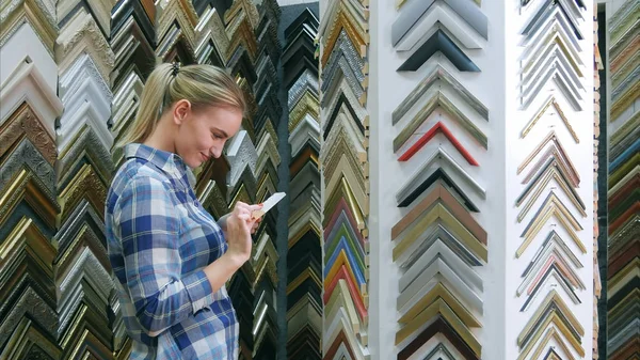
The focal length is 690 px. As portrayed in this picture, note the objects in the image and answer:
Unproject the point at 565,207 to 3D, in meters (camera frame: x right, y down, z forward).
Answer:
(0.78, 0.09, 2.20)

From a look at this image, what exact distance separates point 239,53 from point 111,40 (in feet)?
1.98

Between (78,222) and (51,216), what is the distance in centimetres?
9

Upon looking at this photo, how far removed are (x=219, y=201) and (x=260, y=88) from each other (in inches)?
21.0

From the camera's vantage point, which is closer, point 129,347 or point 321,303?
point 129,347

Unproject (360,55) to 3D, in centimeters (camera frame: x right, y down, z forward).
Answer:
(13, -39, 217)

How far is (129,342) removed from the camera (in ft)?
7.77

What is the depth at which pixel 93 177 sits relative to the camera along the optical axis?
2.24 m

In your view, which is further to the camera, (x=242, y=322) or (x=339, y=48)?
(x=242, y=322)

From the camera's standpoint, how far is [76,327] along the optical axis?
219cm

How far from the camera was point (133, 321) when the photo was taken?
139 cm

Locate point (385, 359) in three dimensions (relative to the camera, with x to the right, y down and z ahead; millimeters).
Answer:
(198, 541, 2090)

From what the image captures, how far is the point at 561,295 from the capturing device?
7.20 ft

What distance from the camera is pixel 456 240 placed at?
2.02 metres

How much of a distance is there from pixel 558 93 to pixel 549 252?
497mm

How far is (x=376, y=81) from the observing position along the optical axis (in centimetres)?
205

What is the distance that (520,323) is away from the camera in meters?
2.05

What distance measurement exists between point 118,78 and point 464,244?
127 centimetres

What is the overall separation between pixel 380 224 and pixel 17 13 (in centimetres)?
123

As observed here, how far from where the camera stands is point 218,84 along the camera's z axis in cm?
146

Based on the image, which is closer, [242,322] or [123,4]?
[123,4]
